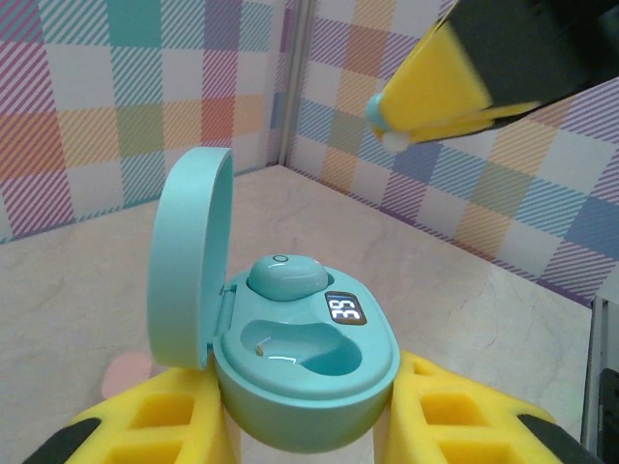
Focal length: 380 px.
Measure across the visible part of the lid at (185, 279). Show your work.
Real size ≈ 3.9 cm
Edges: (176, 365), (201, 147)
Apparent size = sqrt((201 - 176)^2 + (365 - 147)^2) = 219 px
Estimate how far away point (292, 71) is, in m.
0.88
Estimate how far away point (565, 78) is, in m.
0.14
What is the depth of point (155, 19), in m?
0.60
